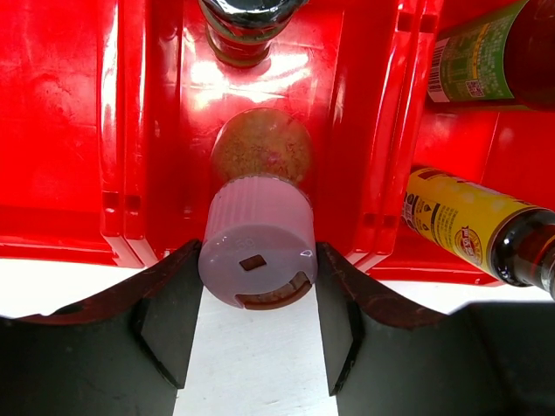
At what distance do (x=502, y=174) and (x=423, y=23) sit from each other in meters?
0.14

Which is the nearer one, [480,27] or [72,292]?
[480,27]

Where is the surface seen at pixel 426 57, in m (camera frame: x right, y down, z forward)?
(0.065, -0.065, 0.149)

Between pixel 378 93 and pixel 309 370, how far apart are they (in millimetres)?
228

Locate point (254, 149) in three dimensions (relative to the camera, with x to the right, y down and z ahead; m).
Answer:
(-0.011, -0.029, 0.170)

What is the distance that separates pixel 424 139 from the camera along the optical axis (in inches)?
9.35

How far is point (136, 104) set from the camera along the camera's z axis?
142mm

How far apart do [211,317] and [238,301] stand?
135 millimetres

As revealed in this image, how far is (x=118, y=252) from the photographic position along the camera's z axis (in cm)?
17.6

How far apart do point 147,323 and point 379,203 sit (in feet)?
0.39

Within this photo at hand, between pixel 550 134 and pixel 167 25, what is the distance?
22.0cm

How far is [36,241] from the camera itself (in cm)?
19.1

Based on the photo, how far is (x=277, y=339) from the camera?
0.27 metres

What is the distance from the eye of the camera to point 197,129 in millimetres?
218

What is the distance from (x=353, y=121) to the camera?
0.18m

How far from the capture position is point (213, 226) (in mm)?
128

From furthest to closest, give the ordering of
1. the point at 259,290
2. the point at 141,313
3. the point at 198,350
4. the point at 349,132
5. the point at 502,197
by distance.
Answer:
1. the point at 198,350
2. the point at 349,132
3. the point at 502,197
4. the point at 259,290
5. the point at 141,313

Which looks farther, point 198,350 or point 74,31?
point 198,350

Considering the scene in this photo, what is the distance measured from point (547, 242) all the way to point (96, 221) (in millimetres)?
233

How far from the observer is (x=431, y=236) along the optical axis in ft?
0.65

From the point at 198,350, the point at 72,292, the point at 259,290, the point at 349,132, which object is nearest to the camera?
the point at 259,290

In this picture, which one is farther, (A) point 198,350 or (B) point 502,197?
(A) point 198,350

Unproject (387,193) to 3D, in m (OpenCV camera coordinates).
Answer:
(0.052, -0.007, 0.164)
